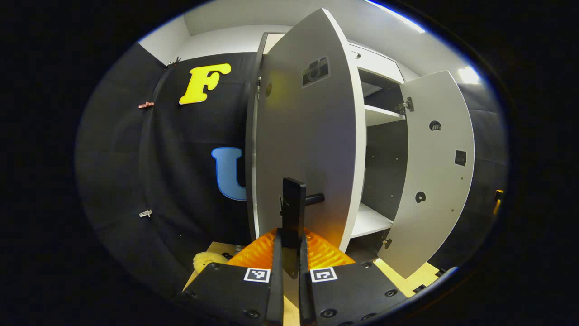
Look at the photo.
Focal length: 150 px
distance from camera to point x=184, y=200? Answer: 19.4 centimetres
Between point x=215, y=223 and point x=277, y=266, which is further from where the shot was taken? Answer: point x=215, y=223
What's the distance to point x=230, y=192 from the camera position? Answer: 20.3 centimetres
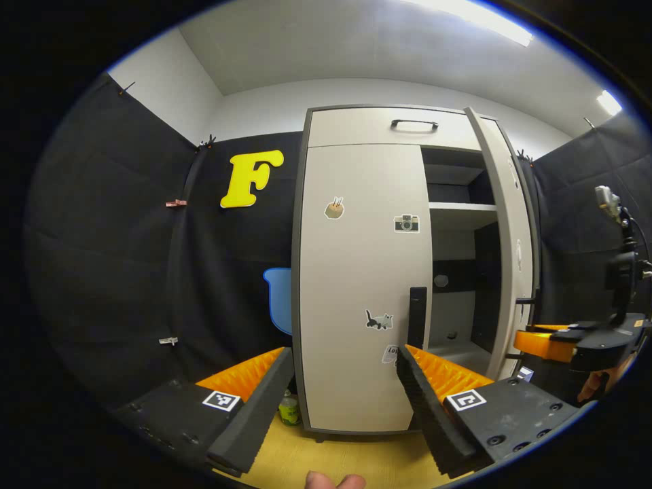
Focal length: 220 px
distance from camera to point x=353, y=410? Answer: 34.8 centimetres
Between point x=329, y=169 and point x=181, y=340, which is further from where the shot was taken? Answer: point x=181, y=340
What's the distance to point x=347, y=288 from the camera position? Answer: 39.0 centimetres
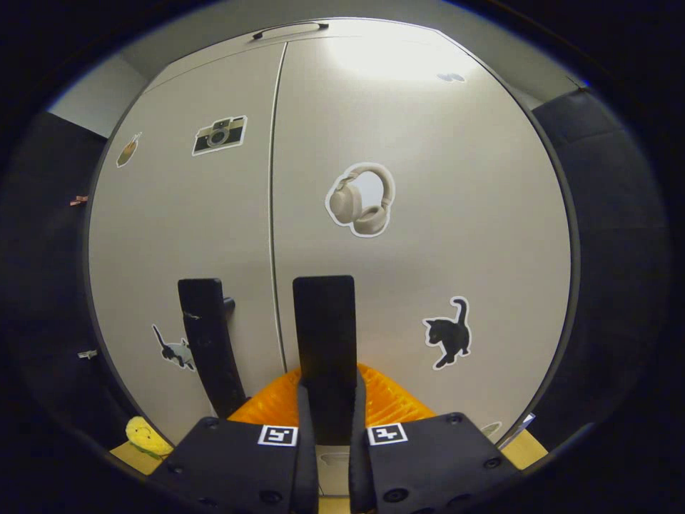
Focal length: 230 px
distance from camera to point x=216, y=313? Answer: 10.0 centimetres
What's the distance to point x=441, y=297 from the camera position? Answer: 13.4 centimetres
